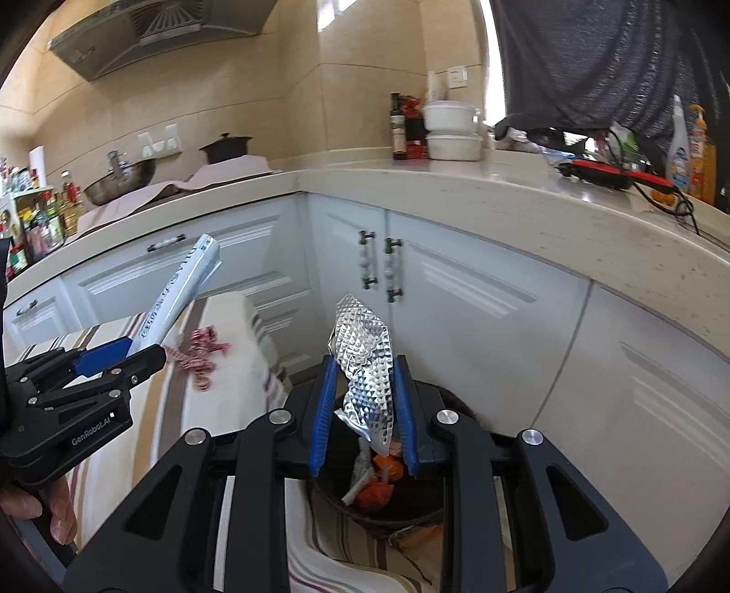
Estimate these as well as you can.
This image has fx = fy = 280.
<question>From where this photo was taken, how far away is the spot at pixel (414, 66)? (in mm) A rough figure will do.</question>
<answer>That's 812 mm.</answer>
<question>Say the depth of the spot at pixel (499, 75). (in mm) A rough figure will do.</question>
<answer>Looks like 693 mm.</answer>
<question>distance from camera to the spot at pixel (479, 208)? (in mm) A rough figure will do.</question>
<answer>Around 266 mm.</answer>
